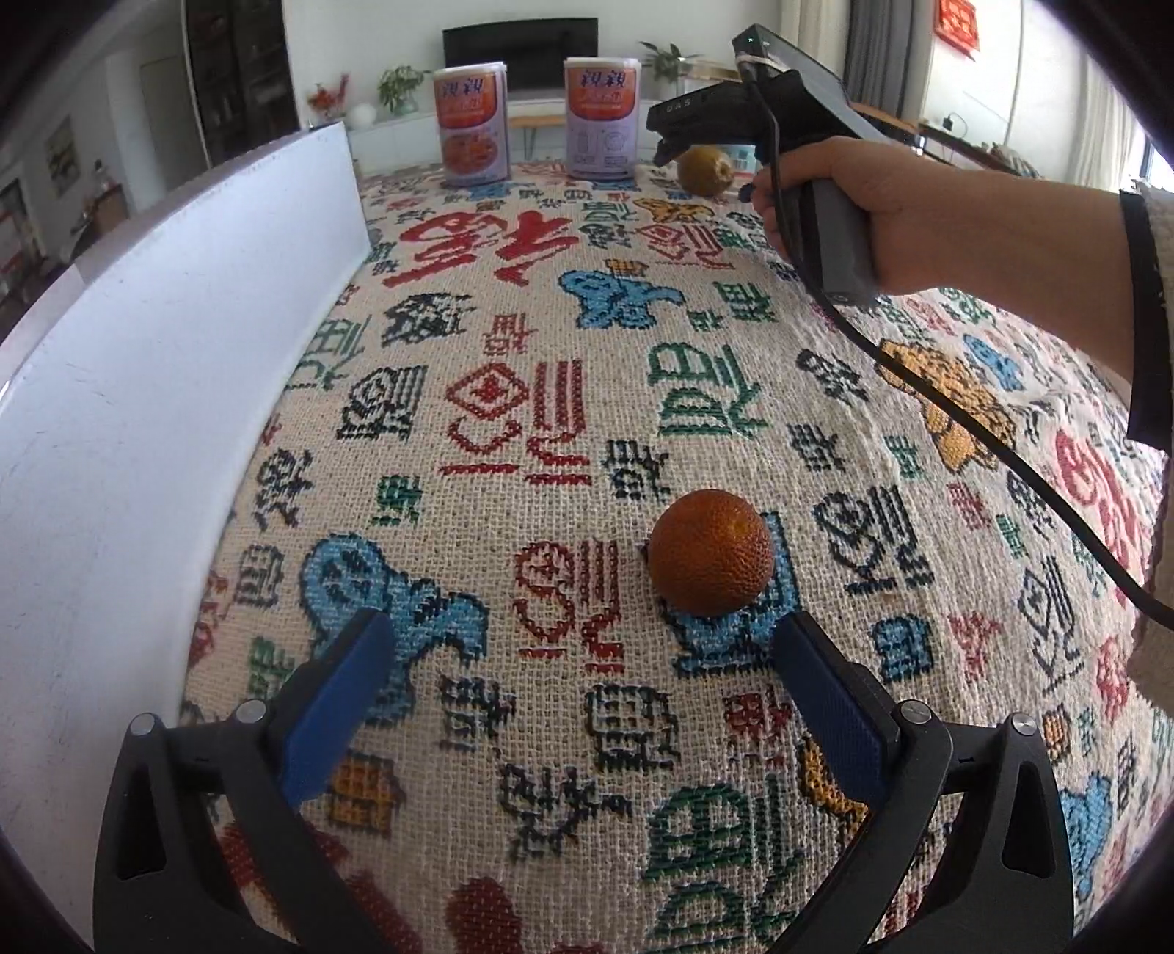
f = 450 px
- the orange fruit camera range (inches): 4
